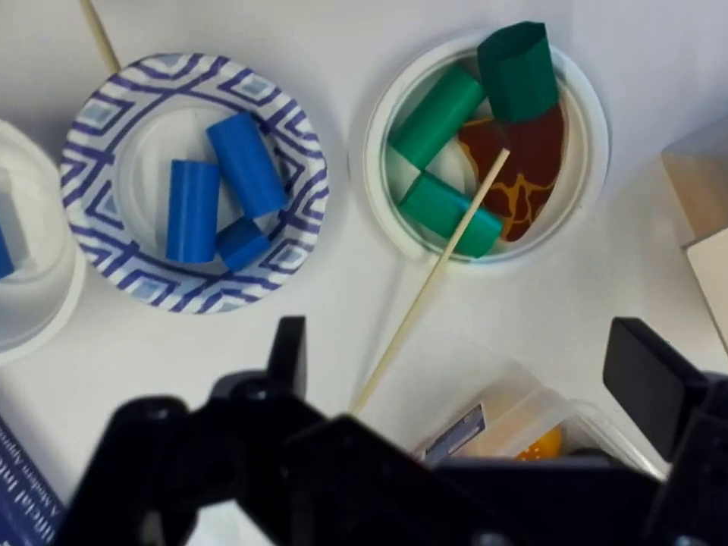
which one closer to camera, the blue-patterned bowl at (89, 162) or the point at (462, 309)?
That's the blue-patterned bowl at (89, 162).
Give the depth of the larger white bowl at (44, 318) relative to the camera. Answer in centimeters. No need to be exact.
Around 35 centimeters.
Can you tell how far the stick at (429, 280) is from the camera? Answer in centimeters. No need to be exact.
I'd say 36 centimeters.
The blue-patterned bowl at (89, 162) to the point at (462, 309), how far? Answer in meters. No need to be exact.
Roughly 0.26 meters in a straight line.
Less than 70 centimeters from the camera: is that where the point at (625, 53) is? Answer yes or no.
Yes
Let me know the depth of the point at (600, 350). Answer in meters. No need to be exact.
The point at (600, 350) sits about 0.40 meters away.
